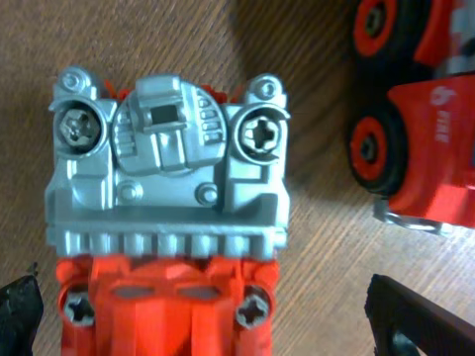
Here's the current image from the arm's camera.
- The toy car at pixel (430, 141) — how far ahead of the fingertips along the approach axis?
1) 1.0 inches 2) 0.6 inches
- 2
- In this picture, the toy car at pixel (430, 141) is left of the gripper or right?
1) right 2) left
- 1
